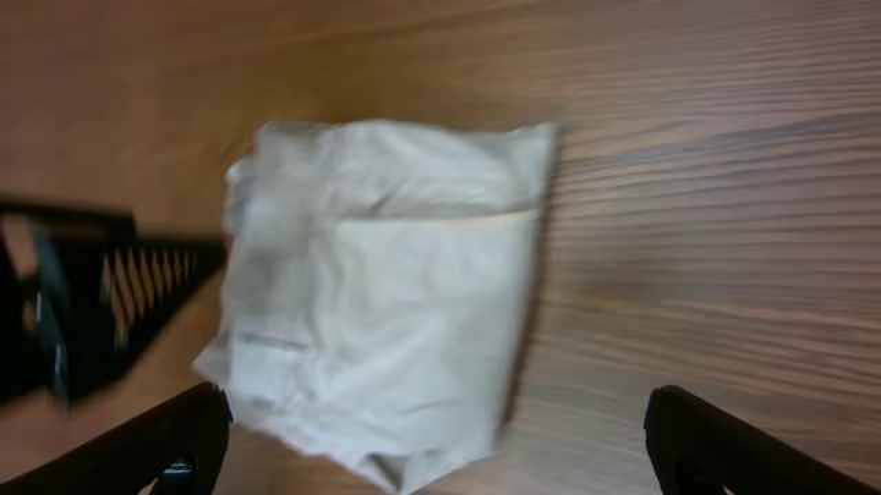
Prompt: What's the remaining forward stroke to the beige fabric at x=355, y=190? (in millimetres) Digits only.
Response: 221

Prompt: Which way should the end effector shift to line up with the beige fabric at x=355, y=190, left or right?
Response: left

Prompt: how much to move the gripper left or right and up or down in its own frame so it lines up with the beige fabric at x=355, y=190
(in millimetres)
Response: left by 56, down by 21

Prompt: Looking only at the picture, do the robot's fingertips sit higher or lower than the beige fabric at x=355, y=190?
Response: lower

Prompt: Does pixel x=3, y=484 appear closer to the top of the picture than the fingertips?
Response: no

